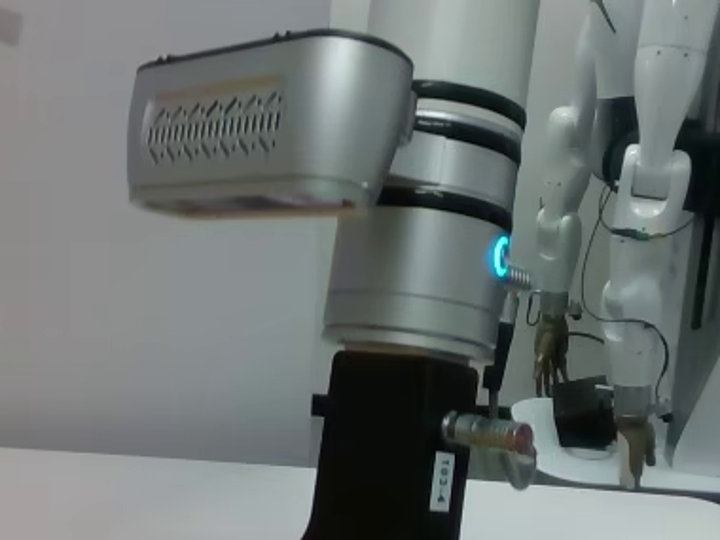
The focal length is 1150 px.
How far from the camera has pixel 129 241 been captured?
0.733 meters

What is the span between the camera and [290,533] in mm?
624

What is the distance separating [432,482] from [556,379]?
2079mm

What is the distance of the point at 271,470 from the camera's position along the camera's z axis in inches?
27.73

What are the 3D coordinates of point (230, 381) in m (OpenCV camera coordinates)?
(-0.086, 0.074, 0.760)

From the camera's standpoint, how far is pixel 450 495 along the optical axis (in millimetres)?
336

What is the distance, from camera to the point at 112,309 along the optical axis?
0.743 meters

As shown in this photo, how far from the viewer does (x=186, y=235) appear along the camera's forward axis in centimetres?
73.4

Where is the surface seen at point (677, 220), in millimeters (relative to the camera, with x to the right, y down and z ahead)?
(479, -74, 1758)

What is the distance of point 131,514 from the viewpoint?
0.637 meters

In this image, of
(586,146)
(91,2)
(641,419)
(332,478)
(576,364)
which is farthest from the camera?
(576,364)

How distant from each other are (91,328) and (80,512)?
0.146 meters

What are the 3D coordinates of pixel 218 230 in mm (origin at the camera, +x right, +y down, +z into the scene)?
(-90, -25, 734)

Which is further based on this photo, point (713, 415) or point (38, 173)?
point (713, 415)

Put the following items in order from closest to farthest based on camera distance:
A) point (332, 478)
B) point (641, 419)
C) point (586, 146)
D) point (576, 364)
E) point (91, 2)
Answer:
point (332, 478)
point (91, 2)
point (641, 419)
point (586, 146)
point (576, 364)

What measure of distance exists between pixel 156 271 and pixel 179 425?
10.6 centimetres

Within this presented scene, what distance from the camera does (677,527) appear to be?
2.161 ft

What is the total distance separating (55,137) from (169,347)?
152 millimetres

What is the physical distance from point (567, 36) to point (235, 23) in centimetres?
196.1

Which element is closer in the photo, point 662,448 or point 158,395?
point 158,395

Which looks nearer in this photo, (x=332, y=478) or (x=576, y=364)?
(x=332, y=478)

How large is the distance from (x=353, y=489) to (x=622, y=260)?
152.4 cm

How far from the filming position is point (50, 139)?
0.715 metres
